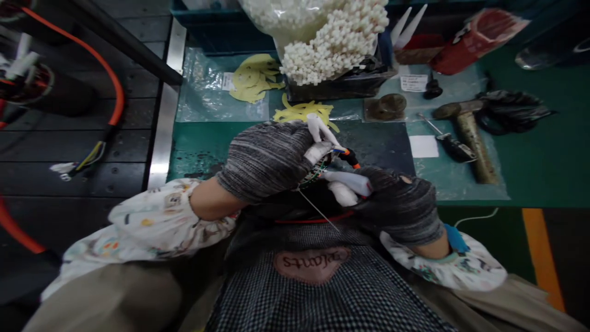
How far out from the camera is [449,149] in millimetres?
285

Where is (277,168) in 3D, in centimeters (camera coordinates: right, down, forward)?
(-1.4, 0.2, 13.5)

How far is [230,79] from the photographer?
32.8 cm

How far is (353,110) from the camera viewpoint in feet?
1.01

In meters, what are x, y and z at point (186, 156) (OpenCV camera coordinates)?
(-0.232, -0.030, 0.315)

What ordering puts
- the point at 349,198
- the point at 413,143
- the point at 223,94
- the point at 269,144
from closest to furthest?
the point at 269,144, the point at 349,198, the point at 413,143, the point at 223,94

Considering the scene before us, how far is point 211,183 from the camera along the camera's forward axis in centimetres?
15.7

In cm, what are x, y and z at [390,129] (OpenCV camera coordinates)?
(20.3, -10.4, 30.1)

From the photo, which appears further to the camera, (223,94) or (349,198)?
(223,94)

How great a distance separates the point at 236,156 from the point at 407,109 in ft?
1.22

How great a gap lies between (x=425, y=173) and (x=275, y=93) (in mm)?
383

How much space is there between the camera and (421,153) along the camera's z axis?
29.1cm

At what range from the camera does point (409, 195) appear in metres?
0.13

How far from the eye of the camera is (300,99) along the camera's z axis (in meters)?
0.31

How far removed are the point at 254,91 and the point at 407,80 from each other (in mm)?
332

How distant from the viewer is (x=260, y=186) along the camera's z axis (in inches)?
5.57

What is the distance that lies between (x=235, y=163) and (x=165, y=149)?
0.29 m

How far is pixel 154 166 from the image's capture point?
32.2cm

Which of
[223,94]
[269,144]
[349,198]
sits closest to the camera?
[269,144]

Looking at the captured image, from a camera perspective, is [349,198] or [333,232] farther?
[333,232]

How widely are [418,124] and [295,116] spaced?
259 millimetres

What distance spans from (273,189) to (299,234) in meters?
0.24
